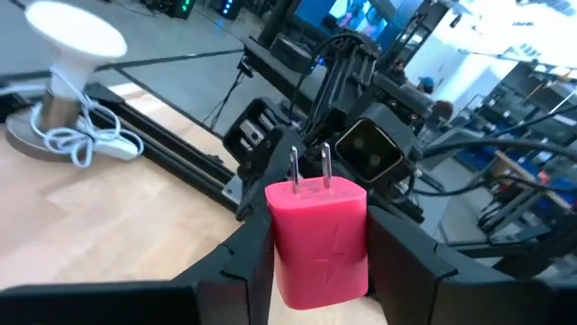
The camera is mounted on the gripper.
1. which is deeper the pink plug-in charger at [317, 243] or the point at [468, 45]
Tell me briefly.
The point at [468, 45], it's more distant.
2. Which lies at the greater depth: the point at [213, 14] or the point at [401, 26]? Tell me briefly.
The point at [213, 14].
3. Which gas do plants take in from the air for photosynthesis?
Plants take in carbon dioxide for photosynthesis.
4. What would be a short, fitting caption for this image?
Gripper holding a pink charger
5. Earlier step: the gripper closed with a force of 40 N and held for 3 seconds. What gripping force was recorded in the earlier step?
40 N
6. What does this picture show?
A gripper holds a pink plug-in charger with two metal prongs above a light wooden surface, with black robotic equipment, a white lamp-like object and a cluttered workspace behind it.
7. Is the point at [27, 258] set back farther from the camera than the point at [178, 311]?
yes
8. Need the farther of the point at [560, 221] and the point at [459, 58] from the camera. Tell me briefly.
It would be the point at [459, 58].
